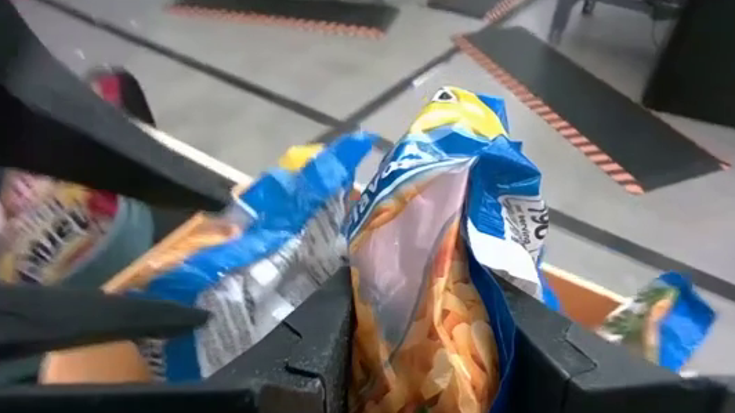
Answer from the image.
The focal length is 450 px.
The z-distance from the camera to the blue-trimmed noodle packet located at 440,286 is 3.2 in.
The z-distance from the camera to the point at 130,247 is 8.6 in.
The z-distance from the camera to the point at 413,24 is 104.6 in.
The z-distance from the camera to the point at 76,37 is 101.4 in.
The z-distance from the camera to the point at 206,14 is 109.8 in.
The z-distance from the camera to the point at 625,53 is 94.3 in.
